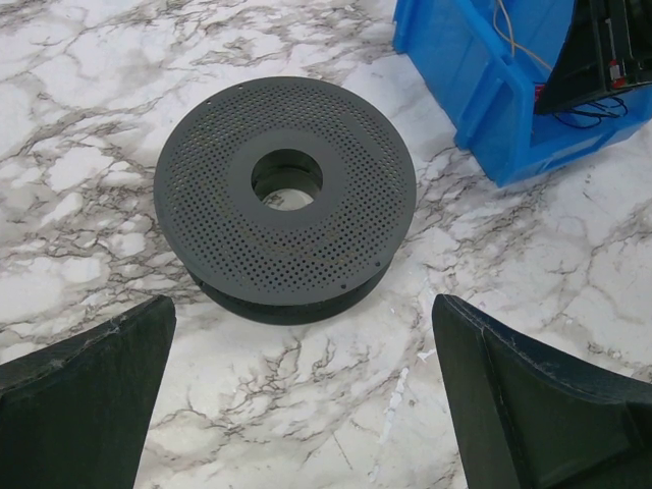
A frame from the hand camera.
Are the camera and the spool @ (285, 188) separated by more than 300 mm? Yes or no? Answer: yes
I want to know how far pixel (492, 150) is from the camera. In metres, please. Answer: It's roughly 0.393 m from the lens.
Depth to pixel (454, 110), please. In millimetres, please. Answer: Roughly 430 mm.
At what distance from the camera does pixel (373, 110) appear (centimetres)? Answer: I'd estimate 36.6 cm.
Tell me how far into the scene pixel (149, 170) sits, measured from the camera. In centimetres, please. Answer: The camera is 40.9 cm from pixel (149, 170).
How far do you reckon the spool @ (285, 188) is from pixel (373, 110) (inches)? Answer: 4.2 in
